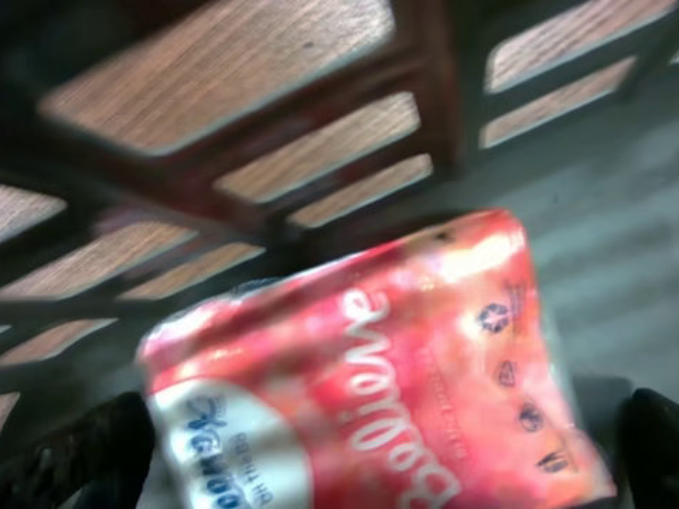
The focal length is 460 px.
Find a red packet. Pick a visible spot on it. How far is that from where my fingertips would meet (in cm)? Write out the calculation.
Where the fingertips would meet: pixel (384, 417), depth ≈ 9.5 cm
Red packet: pixel (354, 390), depth ≈ 7.8 cm
Forward = object depth - fingertip depth = 7.8 - 9.5 = -1.7 cm
Right of the fingertips ≈ -0.5 cm
Down from the fingertips ≈ -1.1 cm
Straight-line distance = √(forward² + right² + down²) = √((-1.7)² + (-0.5)² + (-1.1)²) = 2.1 cm
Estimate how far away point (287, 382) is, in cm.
7.8
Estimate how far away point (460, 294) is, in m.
0.08
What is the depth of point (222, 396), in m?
0.08
